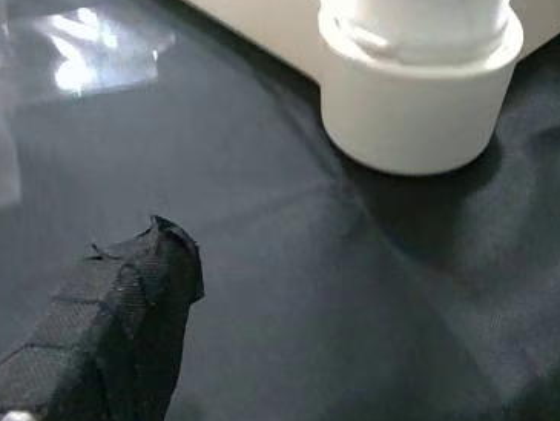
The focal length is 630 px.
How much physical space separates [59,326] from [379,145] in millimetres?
111

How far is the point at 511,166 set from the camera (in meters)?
0.18

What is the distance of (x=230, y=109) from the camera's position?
203mm

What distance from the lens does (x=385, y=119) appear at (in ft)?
0.53

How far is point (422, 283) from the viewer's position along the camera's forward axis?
153mm

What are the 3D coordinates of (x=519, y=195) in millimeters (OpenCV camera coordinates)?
(69, -4, 173)

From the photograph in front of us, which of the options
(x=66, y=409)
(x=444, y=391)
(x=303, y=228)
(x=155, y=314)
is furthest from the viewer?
(x=303, y=228)

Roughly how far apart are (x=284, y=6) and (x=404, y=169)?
6.9 centimetres

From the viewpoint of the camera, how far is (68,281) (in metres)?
0.08

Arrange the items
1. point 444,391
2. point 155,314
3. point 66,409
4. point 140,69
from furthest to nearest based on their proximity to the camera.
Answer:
1. point 140,69
2. point 444,391
3. point 155,314
4. point 66,409

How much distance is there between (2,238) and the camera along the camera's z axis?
16.6cm

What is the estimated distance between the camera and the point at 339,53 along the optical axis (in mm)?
157

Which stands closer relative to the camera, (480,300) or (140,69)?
(480,300)

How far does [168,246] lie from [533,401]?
0.09 m

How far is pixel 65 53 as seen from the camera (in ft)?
0.74

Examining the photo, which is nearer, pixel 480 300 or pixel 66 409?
pixel 66 409

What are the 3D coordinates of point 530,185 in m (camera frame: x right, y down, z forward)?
(0.074, -0.007, 0.177)

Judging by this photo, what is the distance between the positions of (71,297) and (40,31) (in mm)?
186

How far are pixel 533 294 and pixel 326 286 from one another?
0.05 m

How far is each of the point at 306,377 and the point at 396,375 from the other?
20mm

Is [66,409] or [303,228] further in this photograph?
[303,228]

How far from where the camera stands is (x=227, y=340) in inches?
5.62

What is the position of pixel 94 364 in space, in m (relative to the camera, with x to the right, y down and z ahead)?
(-0.020, 0.017, 0.072)
